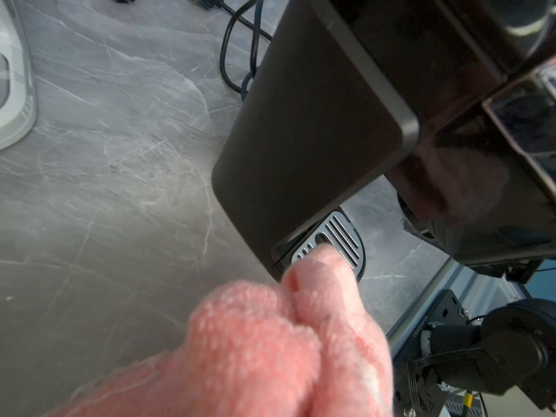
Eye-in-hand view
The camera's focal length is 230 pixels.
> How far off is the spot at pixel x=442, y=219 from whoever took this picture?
About 13.0 cm.
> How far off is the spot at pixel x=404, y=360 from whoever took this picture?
About 8.5 cm.
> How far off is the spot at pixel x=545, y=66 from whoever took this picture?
About 7.1 cm.
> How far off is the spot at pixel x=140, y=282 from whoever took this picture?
About 19.8 cm.
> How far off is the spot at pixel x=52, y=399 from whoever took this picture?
About 15.6 cm.
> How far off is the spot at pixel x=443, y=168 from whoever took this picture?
About 10.9 cm.
